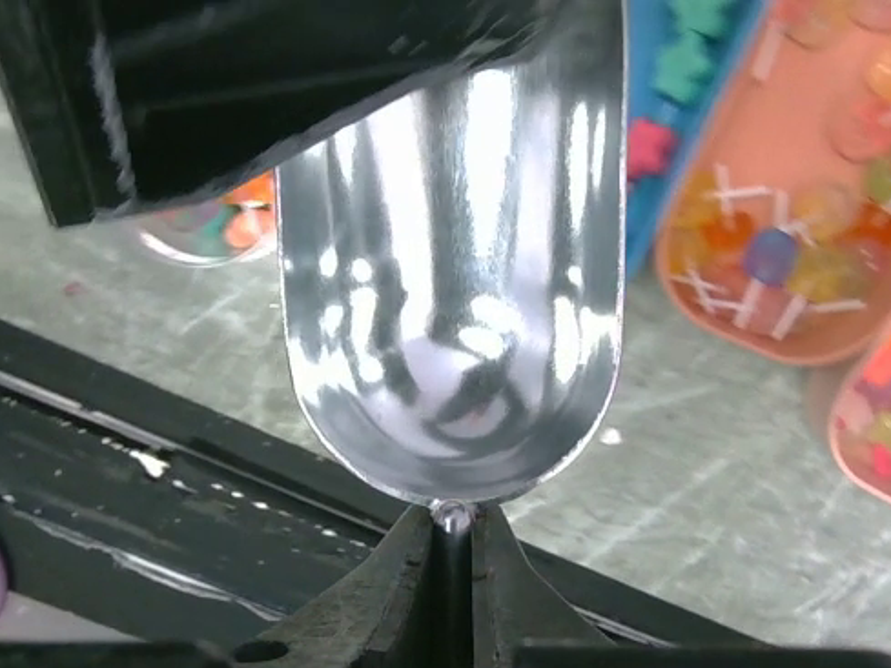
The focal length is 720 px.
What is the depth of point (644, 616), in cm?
39.5
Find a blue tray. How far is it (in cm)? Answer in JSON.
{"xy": [651, 199], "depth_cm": 27.9}
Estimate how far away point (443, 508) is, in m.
0.127
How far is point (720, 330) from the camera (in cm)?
28.7
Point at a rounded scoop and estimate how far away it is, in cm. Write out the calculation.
Position in the image: (452, 228)
Edges: (450, 84), (450, 497)
Size in the image = 497 - 84 = 413 px
Physical size ≈ 6.9 cm
Depth = focal length × physical size / size in the image = 720 × 6.9 / 413 = 12.0 cm
